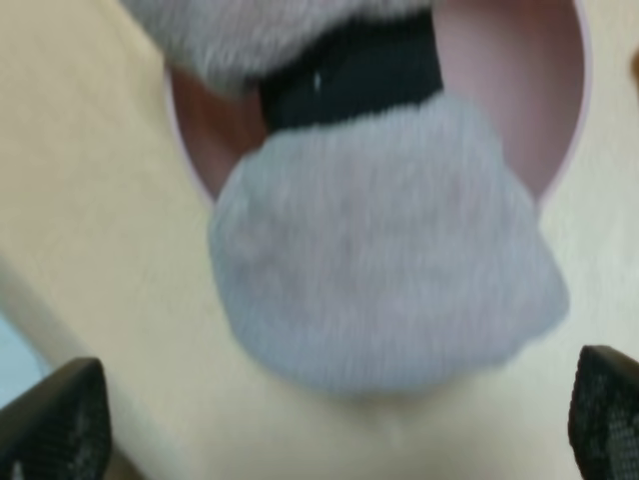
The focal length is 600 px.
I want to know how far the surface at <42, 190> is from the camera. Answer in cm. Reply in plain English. The camera's distance to the surface at <42, 190> comes out to 27.6cm.
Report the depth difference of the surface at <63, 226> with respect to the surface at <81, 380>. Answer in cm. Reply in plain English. Relative to the surface at <81, 380>, the surface at <63, 226> is further back by 18.3cm.
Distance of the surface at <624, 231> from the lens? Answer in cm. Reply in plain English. Along the camera's viewing axis, the surface at <624, 231> is 30.7cm out.
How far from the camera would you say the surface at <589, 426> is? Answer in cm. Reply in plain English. The range from the camera to the surface at <589, 426> is 10.4cm.
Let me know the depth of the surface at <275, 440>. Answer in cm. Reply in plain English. The distance between the lens and the surface at <275, 440> is 31.8cm.
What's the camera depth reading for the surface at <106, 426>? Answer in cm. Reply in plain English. Seen from the camera, the surface at <106, 426> lies at a depth of 10.6cm.
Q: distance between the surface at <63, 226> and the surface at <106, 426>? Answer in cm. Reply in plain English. Measured point to point, the surface at <63, 226> and the surface at <106, 426> are 19.7cm apart.
